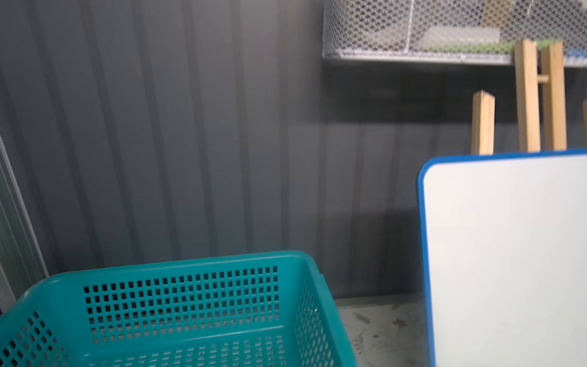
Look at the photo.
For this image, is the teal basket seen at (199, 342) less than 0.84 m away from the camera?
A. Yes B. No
A
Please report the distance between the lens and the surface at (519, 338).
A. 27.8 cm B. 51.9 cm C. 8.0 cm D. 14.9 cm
A
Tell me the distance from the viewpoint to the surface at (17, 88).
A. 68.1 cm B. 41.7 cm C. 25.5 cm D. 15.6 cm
B
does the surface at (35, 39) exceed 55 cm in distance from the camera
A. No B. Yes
A
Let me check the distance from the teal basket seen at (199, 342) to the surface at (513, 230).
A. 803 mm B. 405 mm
B
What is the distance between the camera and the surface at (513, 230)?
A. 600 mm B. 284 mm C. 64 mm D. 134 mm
B
